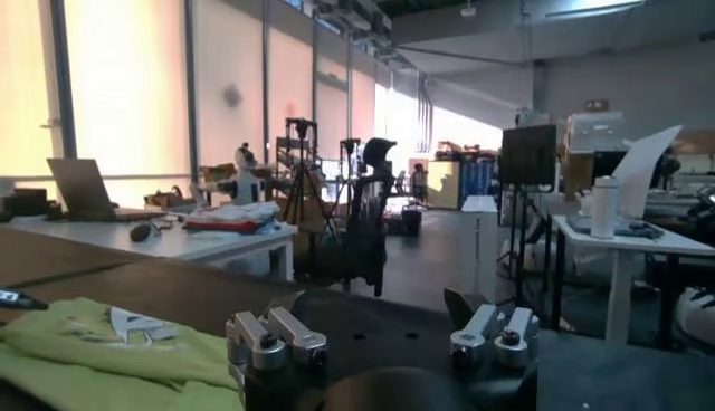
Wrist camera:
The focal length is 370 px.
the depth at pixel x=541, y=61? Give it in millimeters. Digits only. 6722
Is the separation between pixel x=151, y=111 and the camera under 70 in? No
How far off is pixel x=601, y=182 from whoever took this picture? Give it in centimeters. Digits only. 117.8
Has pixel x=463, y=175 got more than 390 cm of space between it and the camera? Yes
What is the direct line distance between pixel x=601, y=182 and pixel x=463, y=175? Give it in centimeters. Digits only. 617.9
